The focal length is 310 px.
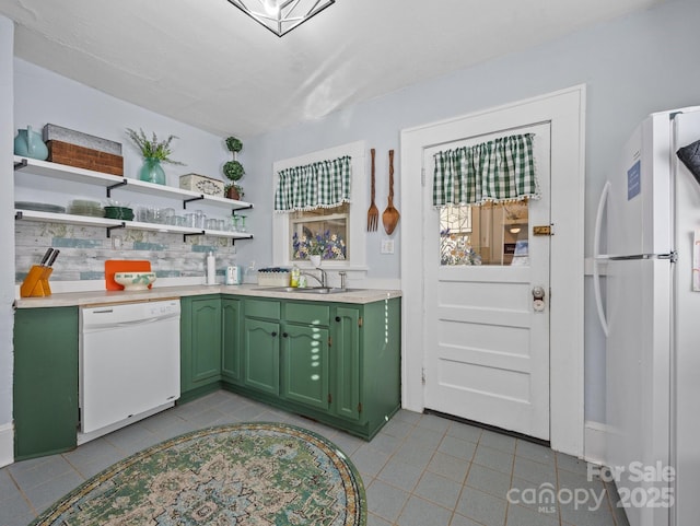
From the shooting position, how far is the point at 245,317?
267 cm

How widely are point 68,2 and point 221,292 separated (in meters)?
2.05

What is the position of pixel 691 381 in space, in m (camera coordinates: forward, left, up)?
(1.04, -1.13, -0.39)

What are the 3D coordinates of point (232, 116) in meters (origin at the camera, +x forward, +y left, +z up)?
(3.04, 1.15, 1.43)

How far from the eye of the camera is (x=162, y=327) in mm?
2365

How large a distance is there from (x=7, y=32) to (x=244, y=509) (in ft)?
9.72

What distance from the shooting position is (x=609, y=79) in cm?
182

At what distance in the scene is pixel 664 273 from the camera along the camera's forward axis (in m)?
1.07

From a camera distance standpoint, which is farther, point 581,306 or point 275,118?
point 275,118

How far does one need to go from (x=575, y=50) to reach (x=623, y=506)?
2.45m

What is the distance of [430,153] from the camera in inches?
95.8

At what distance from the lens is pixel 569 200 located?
1.91 metres

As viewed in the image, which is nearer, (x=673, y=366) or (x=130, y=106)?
(x=673, y=366)

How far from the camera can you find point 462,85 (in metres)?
2.30

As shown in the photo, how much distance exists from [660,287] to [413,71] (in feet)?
6.69

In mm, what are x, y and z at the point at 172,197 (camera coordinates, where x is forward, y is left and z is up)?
(3041, 1730, 639)

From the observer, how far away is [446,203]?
7.52 feet

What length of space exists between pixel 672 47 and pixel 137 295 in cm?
358

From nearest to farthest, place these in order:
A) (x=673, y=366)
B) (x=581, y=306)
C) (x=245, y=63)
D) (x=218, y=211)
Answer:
(x=673, y=366) → (x=581, y=306) → (x=245, y=63) → (x=218, y=211)

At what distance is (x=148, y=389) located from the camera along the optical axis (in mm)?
2271

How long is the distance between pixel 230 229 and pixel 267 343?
4.79 ft

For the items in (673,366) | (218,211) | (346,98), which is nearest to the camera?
(673,366)

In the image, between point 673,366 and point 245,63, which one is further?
point 245,63
